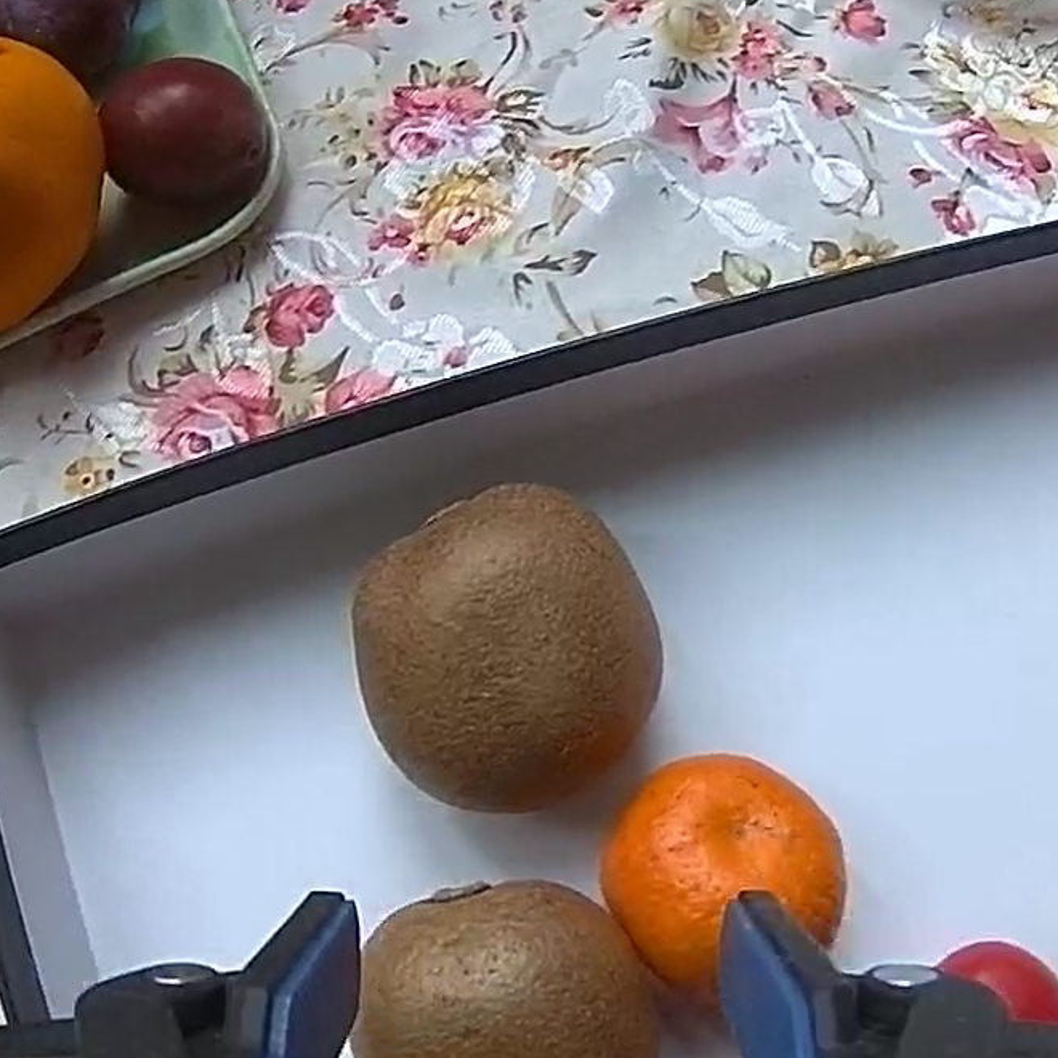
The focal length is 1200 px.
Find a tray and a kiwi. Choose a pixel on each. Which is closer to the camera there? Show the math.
Tray: at (938, 518), depth: about 24.2 cm
Kiwi: at (502, 627), depth: about 19.2 cm
Comparison: 19.2 < 24.2
Closer to the camera: kiwi
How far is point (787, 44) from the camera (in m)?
0.275
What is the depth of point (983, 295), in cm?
23.5
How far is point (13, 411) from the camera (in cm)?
25.1
